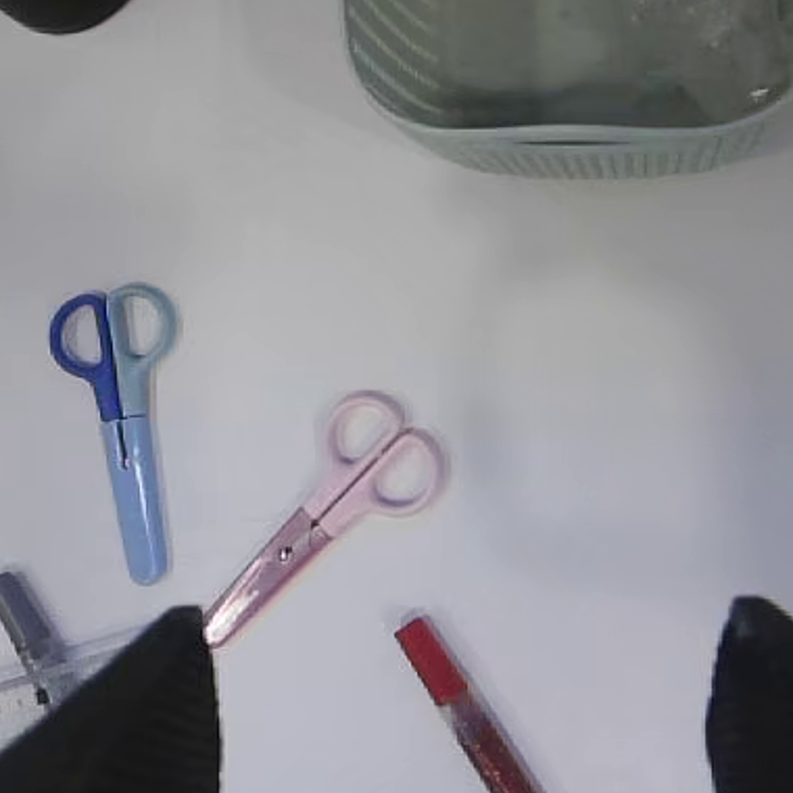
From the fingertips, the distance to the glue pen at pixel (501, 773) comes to 0.282 metres.
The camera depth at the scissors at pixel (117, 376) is 0.424 metres.
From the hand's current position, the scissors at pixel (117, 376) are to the left.
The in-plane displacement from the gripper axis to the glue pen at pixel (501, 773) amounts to 0.019 metres to the right and 0.205 metres down.
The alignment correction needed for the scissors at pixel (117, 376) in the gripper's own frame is 0.135 metres to the left and 0.088 metres down.
